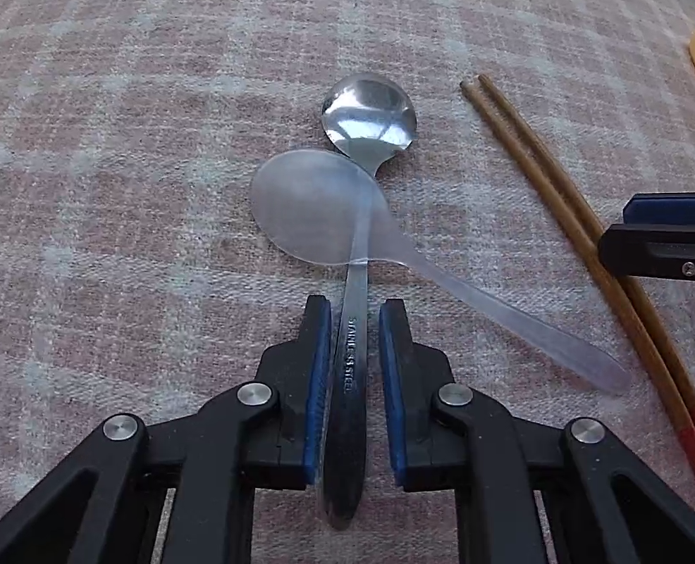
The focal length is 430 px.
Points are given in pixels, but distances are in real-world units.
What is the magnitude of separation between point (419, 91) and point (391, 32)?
0.036 meters

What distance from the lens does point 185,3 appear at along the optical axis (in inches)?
6.38

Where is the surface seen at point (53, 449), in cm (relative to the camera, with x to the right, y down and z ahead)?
(-9.0, 5.7, 10.6)

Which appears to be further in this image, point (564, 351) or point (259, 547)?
point (564, 351)

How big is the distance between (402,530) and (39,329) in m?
0.128

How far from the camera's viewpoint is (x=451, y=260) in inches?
5.60

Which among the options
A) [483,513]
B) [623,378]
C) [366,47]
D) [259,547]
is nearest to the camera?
[483,513]

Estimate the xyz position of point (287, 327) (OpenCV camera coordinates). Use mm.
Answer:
(-18, 14, 129)

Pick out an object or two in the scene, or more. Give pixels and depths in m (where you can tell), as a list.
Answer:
- clear plastic spoon [322,214]
- pink plaid cloth [68,108]: 0.139 m
- steel spoon [369,118]: 0.149 m

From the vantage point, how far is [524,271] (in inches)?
5.68

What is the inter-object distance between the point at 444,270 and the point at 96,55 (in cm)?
16.9

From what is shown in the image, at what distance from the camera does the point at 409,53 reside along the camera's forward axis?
16.7cm

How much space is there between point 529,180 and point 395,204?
0.187 ft

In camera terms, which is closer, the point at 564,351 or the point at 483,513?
the point at 483,513

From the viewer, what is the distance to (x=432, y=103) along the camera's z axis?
16.1cm

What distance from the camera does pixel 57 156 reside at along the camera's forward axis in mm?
133

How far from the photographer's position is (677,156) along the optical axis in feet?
0.575

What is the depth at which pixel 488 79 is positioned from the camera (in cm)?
16.7
